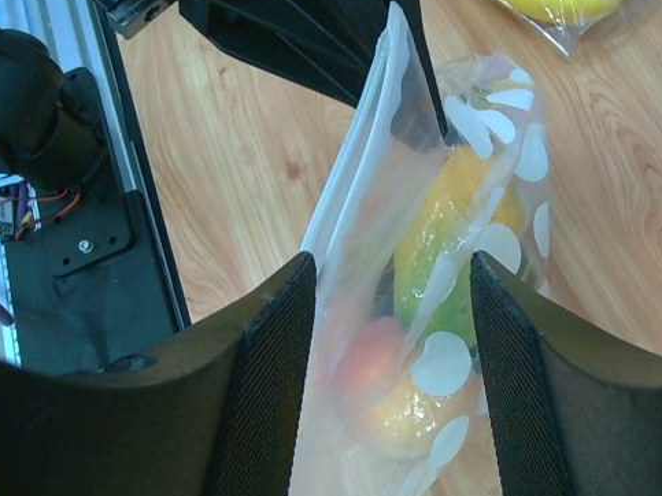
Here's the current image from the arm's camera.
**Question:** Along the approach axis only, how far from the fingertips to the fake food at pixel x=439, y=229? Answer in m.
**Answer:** 0.041 m

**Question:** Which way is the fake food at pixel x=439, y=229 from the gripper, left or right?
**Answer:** right

